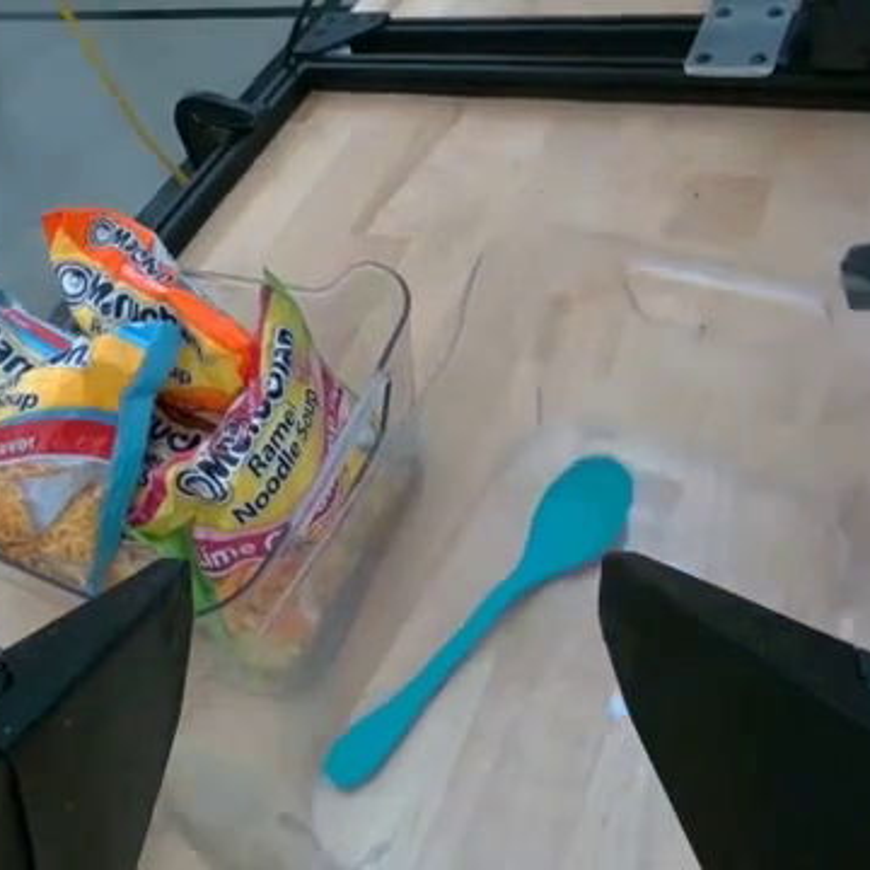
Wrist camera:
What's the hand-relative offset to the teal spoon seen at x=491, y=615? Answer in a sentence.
It's 6.3 centimetres right, 12.9 centimetres down and 19.4 centimetres forward.
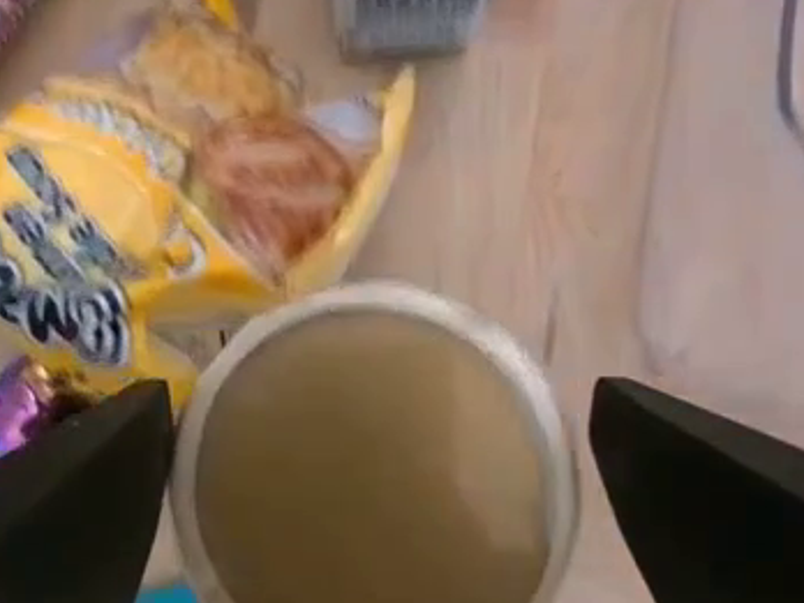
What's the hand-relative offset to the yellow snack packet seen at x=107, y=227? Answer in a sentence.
It's 5.9 centimetres left, 0.4 centimetres up and 7.7 centimetres forward.
